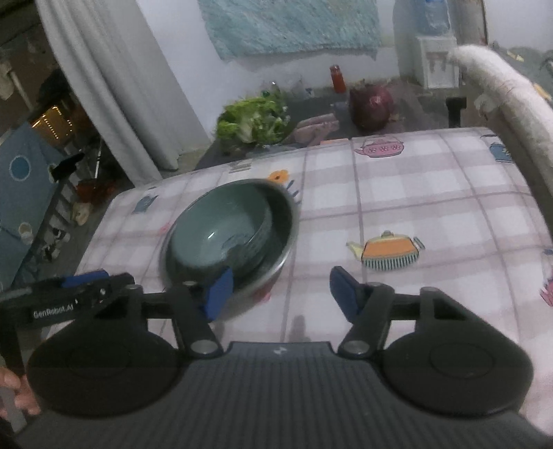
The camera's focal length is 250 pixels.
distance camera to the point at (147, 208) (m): 0.455
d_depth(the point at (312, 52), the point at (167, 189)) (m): 1.136
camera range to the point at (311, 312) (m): 0.226
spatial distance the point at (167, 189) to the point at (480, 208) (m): 0.508
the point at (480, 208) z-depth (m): 0.227
